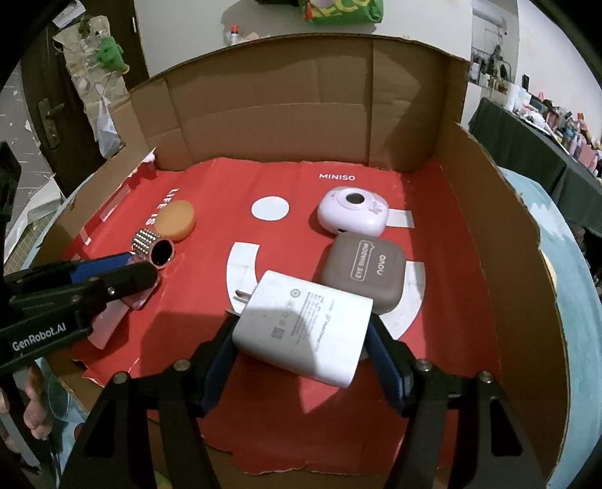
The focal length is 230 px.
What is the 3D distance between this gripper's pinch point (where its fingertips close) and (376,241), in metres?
0.067

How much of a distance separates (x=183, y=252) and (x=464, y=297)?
0.199 metres

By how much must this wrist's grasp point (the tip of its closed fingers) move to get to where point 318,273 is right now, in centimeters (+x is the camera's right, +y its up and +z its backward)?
(1.0, 2.8, -2.0)

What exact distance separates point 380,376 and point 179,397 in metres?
0.078

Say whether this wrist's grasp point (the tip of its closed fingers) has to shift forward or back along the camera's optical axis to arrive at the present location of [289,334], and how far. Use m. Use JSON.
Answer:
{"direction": "back", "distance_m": 0.031}

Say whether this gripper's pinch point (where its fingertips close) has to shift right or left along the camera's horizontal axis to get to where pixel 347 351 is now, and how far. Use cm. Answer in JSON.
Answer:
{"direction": "right", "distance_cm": 1.8}

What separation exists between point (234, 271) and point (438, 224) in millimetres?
155

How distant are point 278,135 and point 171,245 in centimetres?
14.9

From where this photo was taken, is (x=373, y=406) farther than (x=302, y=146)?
No

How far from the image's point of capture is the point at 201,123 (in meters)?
0.206

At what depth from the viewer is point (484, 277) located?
4.05 inches

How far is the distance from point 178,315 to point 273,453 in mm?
102

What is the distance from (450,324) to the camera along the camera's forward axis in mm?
112

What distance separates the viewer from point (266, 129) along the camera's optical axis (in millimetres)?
206

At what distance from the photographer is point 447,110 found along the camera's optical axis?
140mm

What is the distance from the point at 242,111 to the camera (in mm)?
192

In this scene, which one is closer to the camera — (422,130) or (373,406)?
(373,406)

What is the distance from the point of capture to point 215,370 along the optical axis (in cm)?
7.7

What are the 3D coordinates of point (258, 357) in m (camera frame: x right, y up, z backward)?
(-0.020, -0.045, -0.100)

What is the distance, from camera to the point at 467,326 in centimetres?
10.2

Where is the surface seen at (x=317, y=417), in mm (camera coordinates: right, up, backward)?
(8, -78, -96)

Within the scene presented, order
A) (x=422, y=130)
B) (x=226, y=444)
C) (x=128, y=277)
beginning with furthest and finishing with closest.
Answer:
1. (x=422, y=130)
2. (x=128, y=277)
3. (x=226, y=444)

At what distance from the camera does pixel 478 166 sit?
0.352 feet

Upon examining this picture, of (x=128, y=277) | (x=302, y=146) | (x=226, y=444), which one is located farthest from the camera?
(x=302, y=146)

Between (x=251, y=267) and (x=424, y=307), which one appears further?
(x=251, y=267)

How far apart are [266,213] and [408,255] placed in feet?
0.380

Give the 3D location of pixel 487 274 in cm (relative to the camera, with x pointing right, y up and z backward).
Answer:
(10.6, -0.8, -10.1)
